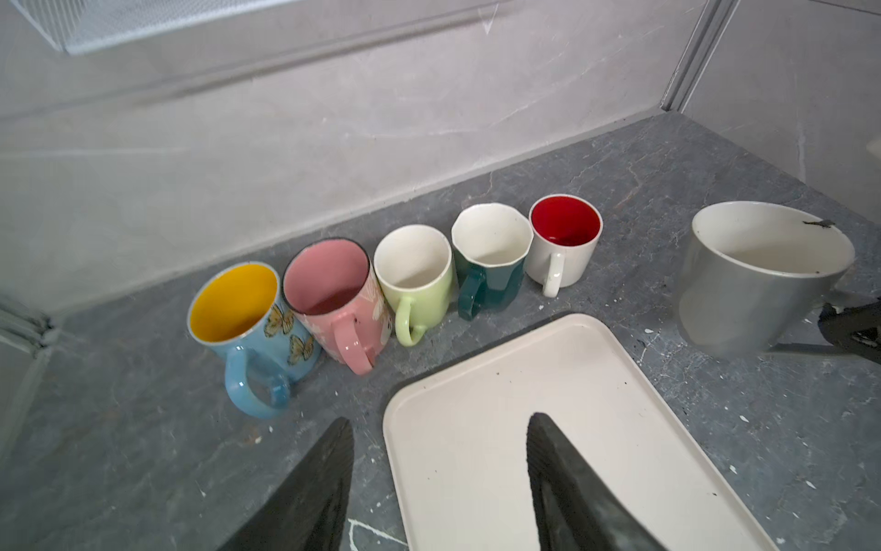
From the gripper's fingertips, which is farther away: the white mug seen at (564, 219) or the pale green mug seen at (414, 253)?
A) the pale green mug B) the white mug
B)
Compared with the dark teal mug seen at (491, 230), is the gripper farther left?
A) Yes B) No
A)
